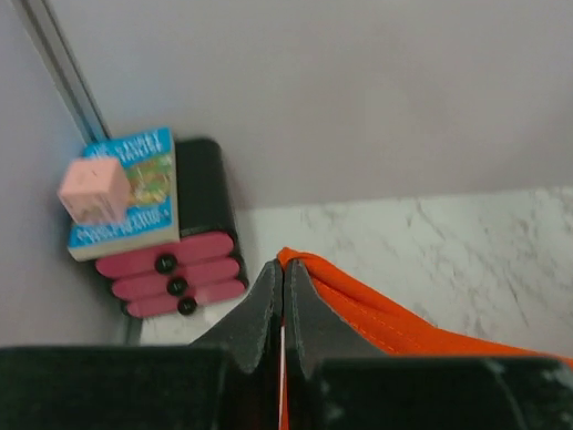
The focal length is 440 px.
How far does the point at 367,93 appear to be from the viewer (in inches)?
25.27

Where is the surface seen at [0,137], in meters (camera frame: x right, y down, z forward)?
(-0.299, -0.081, 0.452)

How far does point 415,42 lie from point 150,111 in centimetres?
39.1

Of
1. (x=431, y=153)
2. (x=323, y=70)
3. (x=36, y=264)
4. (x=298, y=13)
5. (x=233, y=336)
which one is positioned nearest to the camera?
(x=233, y=336)

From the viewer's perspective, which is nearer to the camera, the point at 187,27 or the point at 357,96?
the point at 187,27

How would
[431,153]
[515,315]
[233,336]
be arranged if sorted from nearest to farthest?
1. [233,336]
2. [515,315]
3. [431,153]

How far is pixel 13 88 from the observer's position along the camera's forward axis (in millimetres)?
480

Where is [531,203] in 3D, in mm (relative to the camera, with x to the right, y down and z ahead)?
(452, -22, 794)

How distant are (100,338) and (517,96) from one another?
0.72 meters

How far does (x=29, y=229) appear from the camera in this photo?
488 millimetres

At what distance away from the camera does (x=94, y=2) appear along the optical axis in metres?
0.52

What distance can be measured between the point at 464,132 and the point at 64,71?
1.970 ft

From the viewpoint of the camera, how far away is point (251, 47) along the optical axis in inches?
22.78

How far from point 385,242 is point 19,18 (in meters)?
0.61

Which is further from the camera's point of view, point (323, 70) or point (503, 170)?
point (503, 170)

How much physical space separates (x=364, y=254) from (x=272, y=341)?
0.68m

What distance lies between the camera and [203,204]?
23.29 inches

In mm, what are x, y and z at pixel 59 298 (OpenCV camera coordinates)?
(-283, 104, 540)

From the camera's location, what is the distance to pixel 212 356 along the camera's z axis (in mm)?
35

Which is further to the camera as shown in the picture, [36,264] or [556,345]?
[556,345]

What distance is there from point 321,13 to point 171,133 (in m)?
0.28

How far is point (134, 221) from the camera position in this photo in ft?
1.76

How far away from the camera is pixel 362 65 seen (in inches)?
23.86
